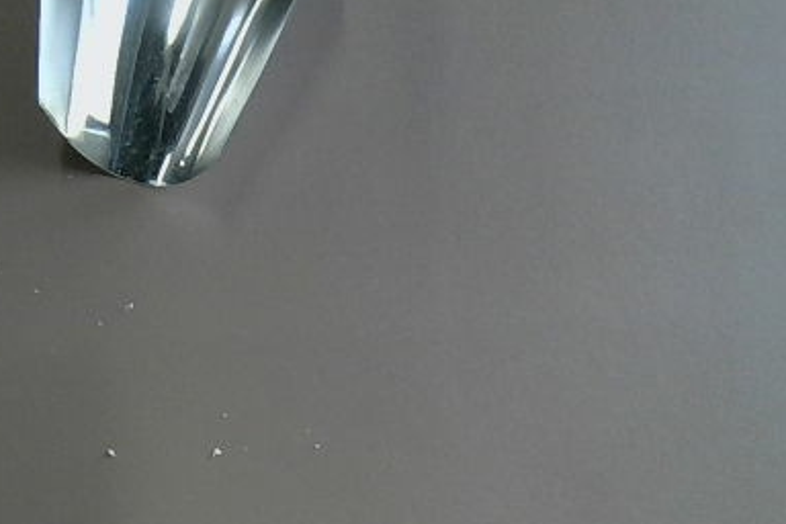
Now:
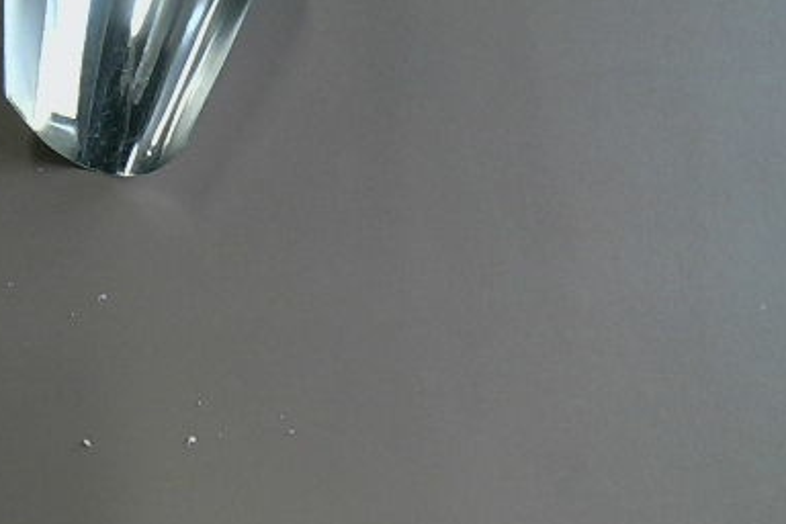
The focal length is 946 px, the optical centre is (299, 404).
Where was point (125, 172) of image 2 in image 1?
[157, 182]
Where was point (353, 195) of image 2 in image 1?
[384, 209]
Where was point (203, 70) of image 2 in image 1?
[239, 81]
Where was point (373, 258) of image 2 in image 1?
[403, 274]
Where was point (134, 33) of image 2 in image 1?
[169, 41]
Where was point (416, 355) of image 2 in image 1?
[444, 372]
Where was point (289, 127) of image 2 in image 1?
[322, 140]
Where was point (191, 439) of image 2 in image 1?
[216, 451]
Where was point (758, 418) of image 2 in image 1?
[785, 443]
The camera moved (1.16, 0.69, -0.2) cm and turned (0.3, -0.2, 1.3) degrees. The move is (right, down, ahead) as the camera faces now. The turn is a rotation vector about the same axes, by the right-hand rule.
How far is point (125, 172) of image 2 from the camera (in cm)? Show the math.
Match in image 1: (157, 182)
Lens distortion: small
Corrected for the turn = (157, 182) rotated by (-0.3, 0.2, -1.3) degrees = (156, 191)
Parallax in x = 156 − 125 = 31 px
Pixels from centre = 156 − 299 = -143 px
Depth = (focal length × move right − pixels from centre × move ahead) ÷ parallax = (946 × 1.16 − (-143) × (-0.2)) ÷ 31 = (1097.36 − 28.6) ÷ 31 = 1068.76 ÷ 31 = 34.5 cm
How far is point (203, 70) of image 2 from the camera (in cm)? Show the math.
Match in image 1: (239, 81)
Lens distortion: small
Corrected for the turn = (239, 81) rotated by (-0.3, 0.2, -1.3) degrees = (235, 88)
Parallax in x = 235 − 203 = 32 px
Pixels from centre = 235 − 299 = -64 px
Depth = (focal length × move right − pixels from centre × move ahead) ÷ parallax = (946 × 1.16 − (-64) × (-0.2)) ÷ 32 = (1097.36 − 12.8) ÷ 32 = 1084.56 ÷ 32 = 33.9 cm
